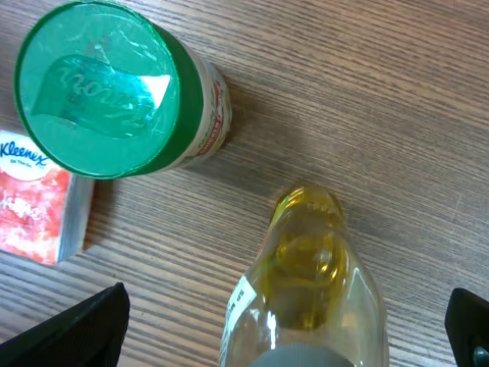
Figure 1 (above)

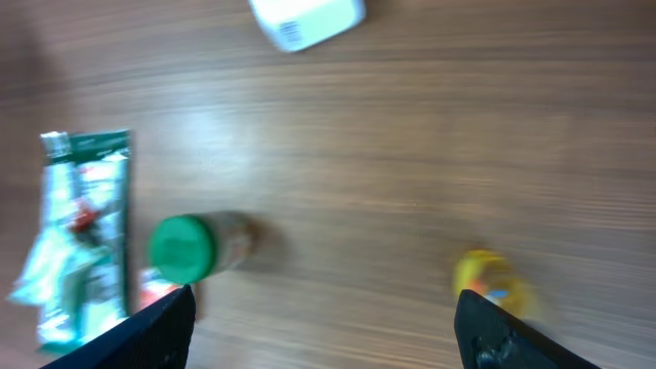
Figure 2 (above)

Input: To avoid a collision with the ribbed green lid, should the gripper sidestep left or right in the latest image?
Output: right
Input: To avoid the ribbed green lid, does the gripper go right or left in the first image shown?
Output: right
